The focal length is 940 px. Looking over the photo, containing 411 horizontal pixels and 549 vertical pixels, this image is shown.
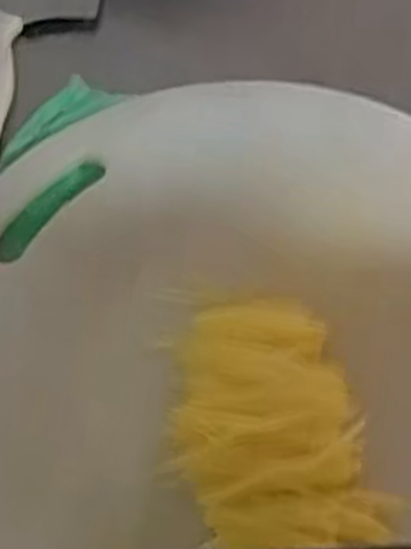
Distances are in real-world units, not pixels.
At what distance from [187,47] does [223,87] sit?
0.176ft

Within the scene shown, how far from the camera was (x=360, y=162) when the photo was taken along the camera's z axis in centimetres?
58.1

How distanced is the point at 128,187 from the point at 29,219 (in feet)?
0.21

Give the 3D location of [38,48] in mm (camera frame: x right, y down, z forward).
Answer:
(-115, -155, 644)

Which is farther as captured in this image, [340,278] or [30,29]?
[30,29]

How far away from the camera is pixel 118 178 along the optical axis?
58.0 centimetres

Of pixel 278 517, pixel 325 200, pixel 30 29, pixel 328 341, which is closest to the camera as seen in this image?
pixel 278 517

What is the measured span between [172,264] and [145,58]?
166mm

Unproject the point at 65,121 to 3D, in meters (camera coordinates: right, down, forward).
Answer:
(-0.089, -0.097, 0.596)

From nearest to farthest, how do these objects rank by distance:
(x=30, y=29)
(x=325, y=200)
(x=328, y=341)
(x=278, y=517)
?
1. (x=278, y=517)
2. (x=328, y=341)
3. (x=325, y=200)
4. (x=30, y=29)

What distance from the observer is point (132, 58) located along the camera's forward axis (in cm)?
63.9

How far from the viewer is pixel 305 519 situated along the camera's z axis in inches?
18.39

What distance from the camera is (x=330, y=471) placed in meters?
0.47

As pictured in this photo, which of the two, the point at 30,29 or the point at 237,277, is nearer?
the point at 237,277

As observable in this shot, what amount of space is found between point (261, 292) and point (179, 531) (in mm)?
145

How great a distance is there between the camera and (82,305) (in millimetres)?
533

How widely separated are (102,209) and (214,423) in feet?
0.53

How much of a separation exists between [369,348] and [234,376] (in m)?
0.08

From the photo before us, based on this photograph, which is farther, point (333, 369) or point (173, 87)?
point (173, 87)

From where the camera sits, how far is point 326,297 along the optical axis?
0.53 metres

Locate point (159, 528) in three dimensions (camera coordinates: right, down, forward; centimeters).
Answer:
(-2.3, 12.8, 46.6)

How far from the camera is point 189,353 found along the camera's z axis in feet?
1.68

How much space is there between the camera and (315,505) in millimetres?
469
